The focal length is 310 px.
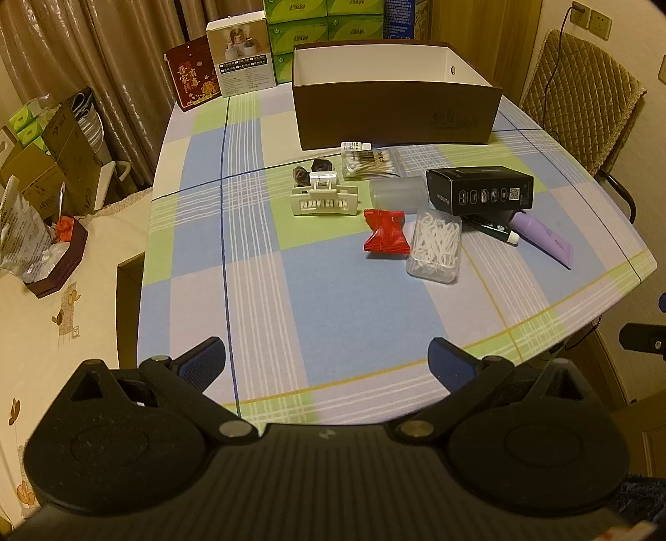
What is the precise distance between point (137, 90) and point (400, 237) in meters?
1.640

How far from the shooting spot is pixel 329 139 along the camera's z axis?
1.568 ft

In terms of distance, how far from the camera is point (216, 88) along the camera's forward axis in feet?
2.031

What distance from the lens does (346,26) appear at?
21.66 inches

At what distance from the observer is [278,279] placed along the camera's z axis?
361mm

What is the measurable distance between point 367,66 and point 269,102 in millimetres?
231

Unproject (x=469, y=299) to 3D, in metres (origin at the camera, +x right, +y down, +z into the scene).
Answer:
(0.160, 0.038, 0.329)

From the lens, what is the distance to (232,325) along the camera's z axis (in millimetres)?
335

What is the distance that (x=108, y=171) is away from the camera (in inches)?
43.65

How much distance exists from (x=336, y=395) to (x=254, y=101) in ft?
2.032

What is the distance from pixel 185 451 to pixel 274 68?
0.757 m

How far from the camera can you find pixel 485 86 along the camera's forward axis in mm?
390

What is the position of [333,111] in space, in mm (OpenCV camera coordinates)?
(7, -237, 433)

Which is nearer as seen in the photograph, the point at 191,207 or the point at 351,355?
the point at 351,355

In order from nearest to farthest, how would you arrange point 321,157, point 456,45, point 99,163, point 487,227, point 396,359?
point 396,359 < point 487,227 < point 321,157 < point 456,45 < point 99,163

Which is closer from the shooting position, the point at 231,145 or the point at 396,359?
the point at 396,359

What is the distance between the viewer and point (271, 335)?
12.88 inches

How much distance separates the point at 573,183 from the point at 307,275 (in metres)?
0.513

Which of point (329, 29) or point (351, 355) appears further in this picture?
point (329, 29)

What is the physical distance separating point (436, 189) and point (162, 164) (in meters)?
0.482

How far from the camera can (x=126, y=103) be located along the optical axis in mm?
1212

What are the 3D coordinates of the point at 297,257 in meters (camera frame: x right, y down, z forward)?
(-0.037, -0.012, 0.376)

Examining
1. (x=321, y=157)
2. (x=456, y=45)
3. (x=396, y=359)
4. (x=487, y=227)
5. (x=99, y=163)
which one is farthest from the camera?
(x=99, y=163)
